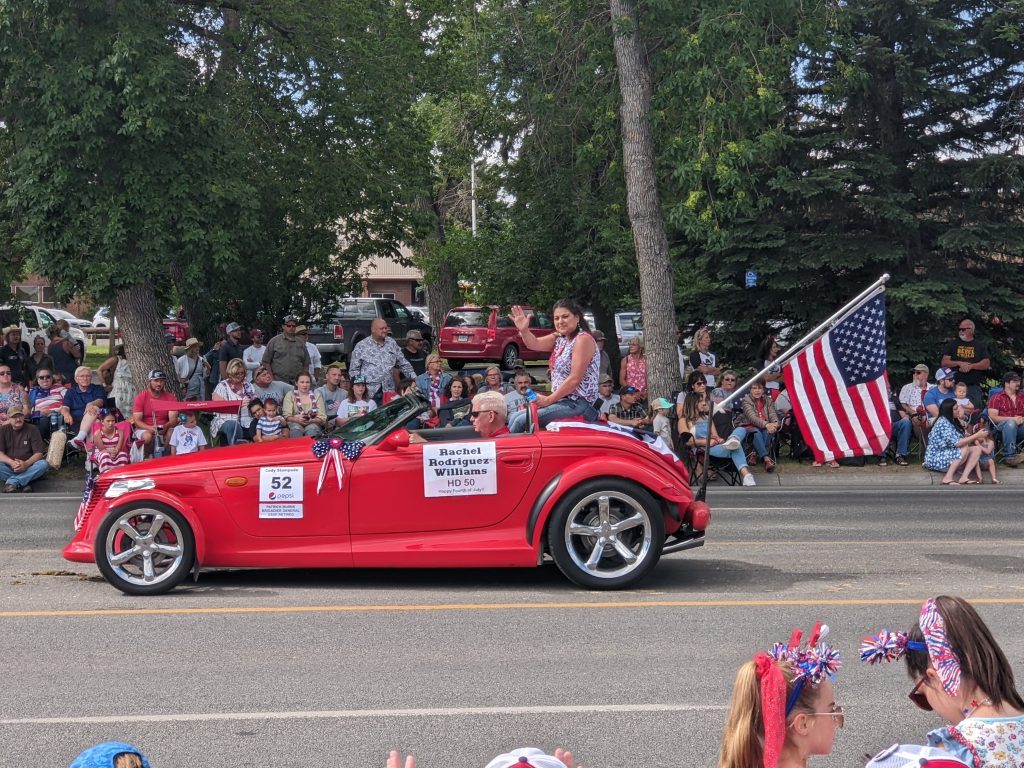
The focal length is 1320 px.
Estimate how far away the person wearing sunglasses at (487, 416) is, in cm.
952.3
